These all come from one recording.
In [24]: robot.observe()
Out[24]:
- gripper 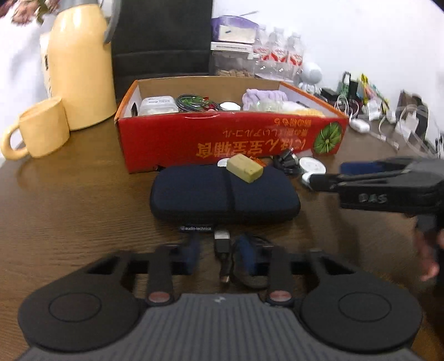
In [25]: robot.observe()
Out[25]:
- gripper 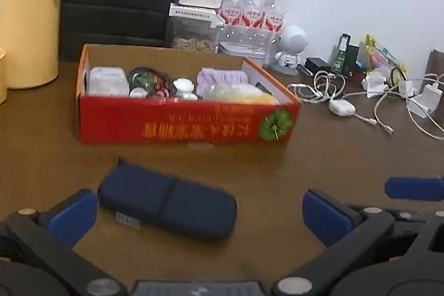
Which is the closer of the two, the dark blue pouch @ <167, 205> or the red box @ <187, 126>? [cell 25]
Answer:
I'd say the dark blue pouch.
